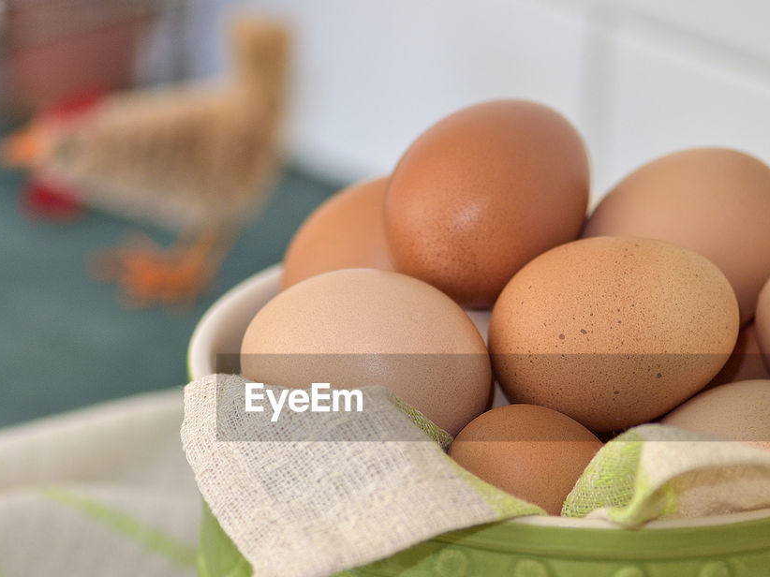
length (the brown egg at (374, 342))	5.6 centimetres
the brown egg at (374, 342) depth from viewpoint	40.9 centimetres
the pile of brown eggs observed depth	41.2 centimetres
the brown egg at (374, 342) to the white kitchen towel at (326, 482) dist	4.5 centimetres
